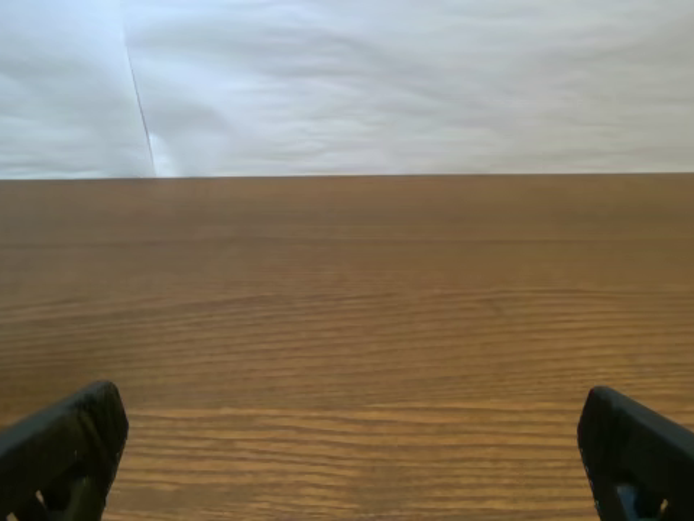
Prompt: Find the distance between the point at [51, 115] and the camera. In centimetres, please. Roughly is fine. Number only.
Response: 59

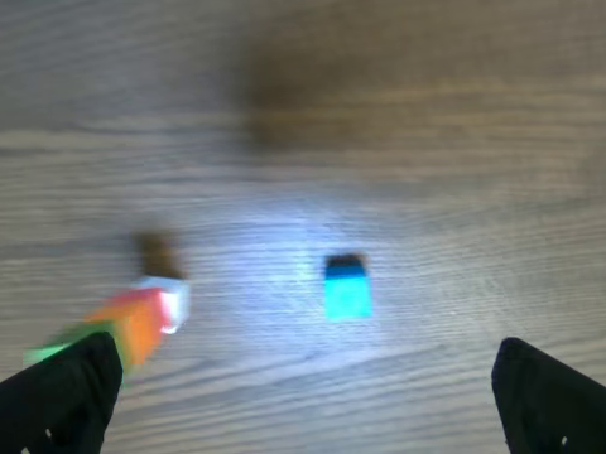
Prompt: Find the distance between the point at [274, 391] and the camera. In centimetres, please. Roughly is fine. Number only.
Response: 28

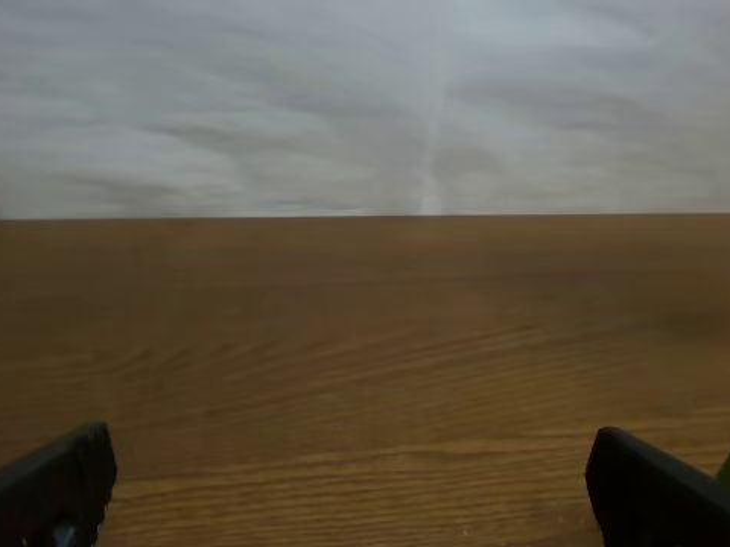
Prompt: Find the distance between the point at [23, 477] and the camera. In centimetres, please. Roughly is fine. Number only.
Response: 7

